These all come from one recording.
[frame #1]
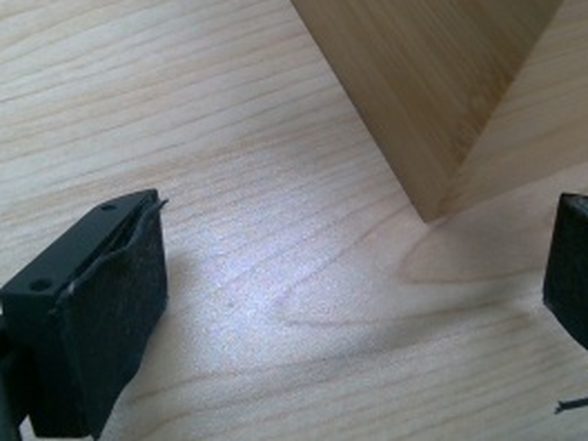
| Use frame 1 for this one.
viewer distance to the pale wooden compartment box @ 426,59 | 8.8 cm |
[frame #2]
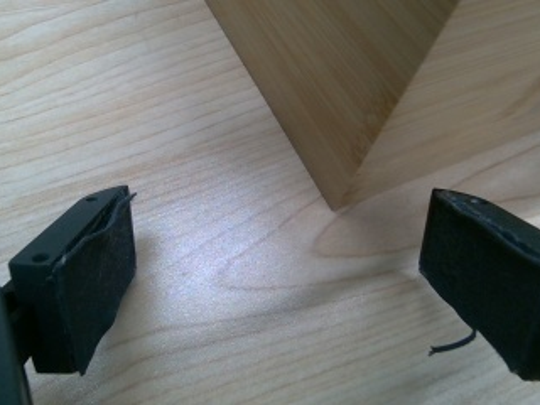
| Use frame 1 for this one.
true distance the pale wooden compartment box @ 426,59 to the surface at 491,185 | 3.5 cm |
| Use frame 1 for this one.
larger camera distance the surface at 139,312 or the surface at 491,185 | the surface at 491,185 |
